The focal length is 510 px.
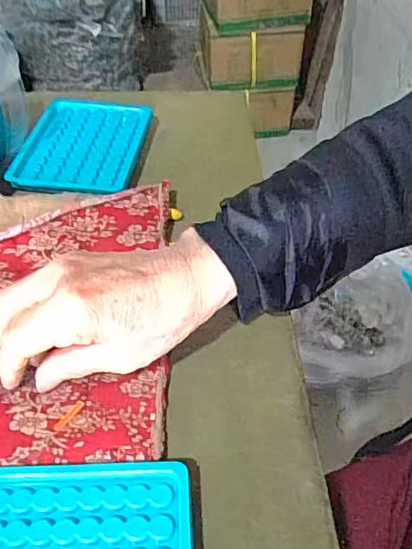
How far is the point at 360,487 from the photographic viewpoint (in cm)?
38.8

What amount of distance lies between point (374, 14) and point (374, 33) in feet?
0.15

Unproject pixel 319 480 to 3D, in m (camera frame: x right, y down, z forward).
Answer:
(0.061, 0.111, 0.268)

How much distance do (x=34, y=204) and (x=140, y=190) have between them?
8.1 cm

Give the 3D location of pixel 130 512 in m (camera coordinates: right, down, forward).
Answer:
(-0.037, 0.116, 0.237)

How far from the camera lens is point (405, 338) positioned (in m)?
1.03

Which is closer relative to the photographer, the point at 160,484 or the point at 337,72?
the point at 160,484

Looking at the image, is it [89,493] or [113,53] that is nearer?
[89,493]

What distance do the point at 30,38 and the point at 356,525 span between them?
5.352ft

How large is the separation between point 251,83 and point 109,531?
1763mm

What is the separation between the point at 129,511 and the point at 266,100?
1.74 m

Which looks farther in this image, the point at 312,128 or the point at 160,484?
the point at 312,128

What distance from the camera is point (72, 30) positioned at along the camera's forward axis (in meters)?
1.53

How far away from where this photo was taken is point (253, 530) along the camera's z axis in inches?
9.71

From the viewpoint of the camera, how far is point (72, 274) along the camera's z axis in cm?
26.0

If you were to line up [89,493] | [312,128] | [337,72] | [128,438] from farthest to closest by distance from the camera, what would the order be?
1. [312,128]
2. [337,72]
3. [128,438]
4. [89,493]

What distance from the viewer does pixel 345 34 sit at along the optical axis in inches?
58.60

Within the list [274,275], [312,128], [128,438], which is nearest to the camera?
[128,438]

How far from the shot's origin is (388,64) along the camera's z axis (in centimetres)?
129.5

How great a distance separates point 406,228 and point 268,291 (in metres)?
0.10

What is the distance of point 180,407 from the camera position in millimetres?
297

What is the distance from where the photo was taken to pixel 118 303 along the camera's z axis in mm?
259

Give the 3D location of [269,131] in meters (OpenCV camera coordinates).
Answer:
(0.218, -0.486, 1.888)
